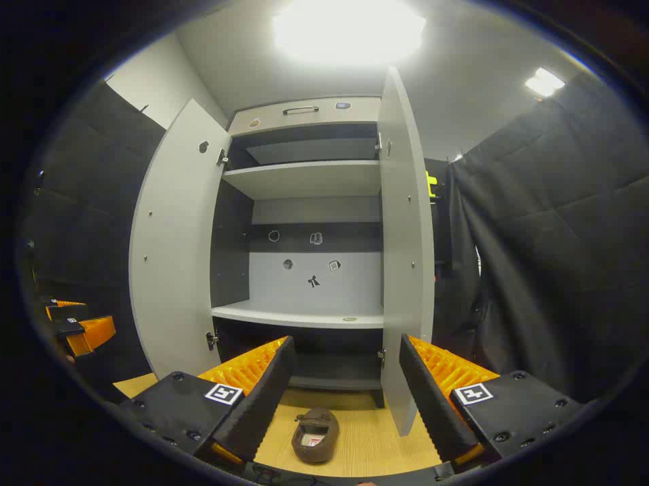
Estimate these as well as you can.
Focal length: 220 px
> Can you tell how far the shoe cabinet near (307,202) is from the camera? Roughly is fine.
80 centimetres
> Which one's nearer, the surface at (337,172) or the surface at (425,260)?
the surface at (425,260)
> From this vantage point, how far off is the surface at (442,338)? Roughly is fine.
99 centimetres
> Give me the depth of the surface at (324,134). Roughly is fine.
62 centimetres
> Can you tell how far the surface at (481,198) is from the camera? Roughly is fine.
98 centimetres
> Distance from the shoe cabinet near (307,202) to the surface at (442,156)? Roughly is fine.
121 centimetres
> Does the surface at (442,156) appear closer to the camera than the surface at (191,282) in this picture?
no
